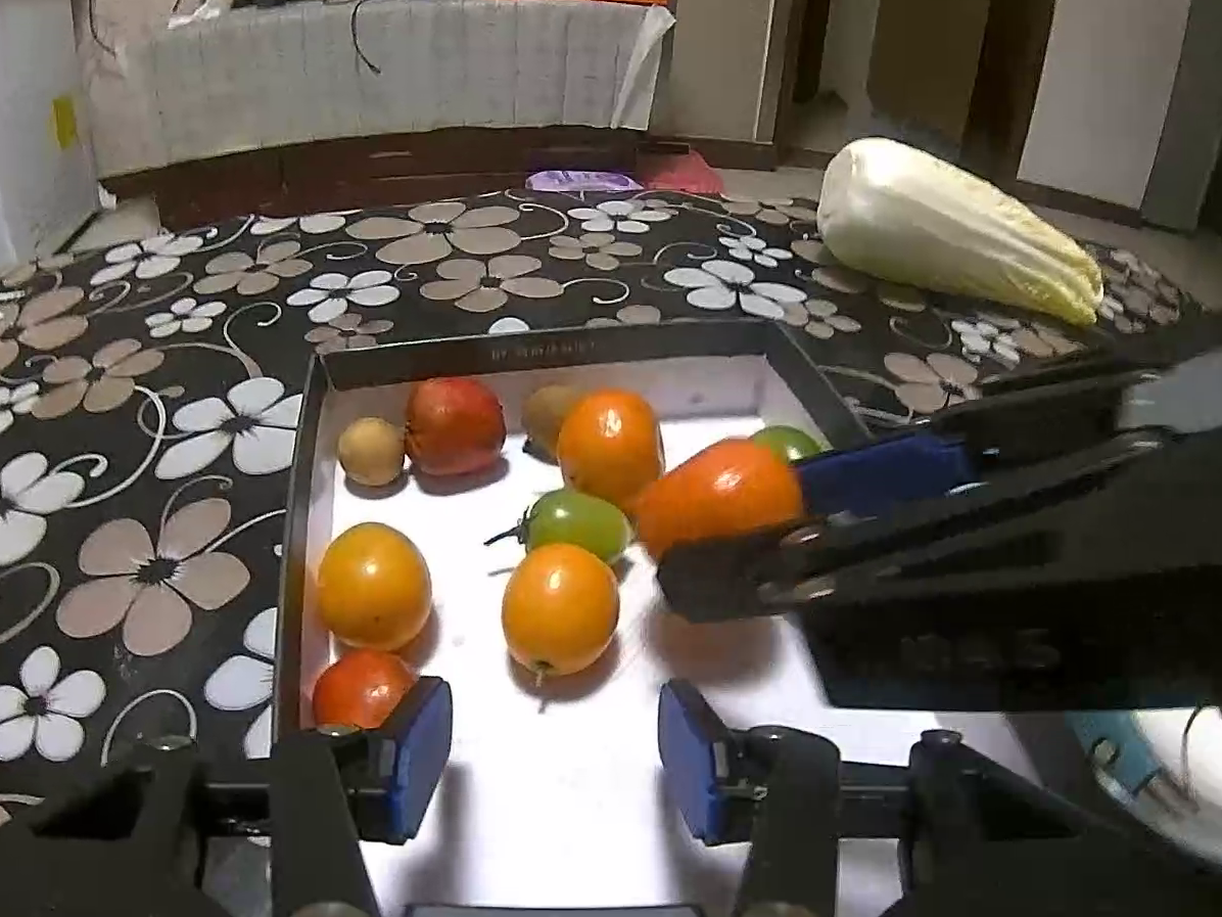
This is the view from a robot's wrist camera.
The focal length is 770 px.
Q1. 2 cm wide hole, the red fruit at pixel column 453, row 418 pass or not
(a) Yes
(b) No
A1. b

Q2. Estimate, in the real 3D scene, the distance from the smooth yellow-orange fruit at pixel column 373, row 589 to the pale napa cabbage at pixel column 901, row 215.
(a) 59.6 cm
(b) 35.1 cm
A2. b

Q3. Could you estimate how far the smooth yellow-orange fruit at pixel column 373, row 589 is from the camera?
(a) 19.1 cm
(b) 11.3 cm
(c) 32.2 cm
A3. a

Q4. Please compare the red fruit at pixel column 453, row 418 and the pale napa cabbage and say which is nearer to the camera.
(a) the pale napa cabbage
(b) the red fruit
A4. b

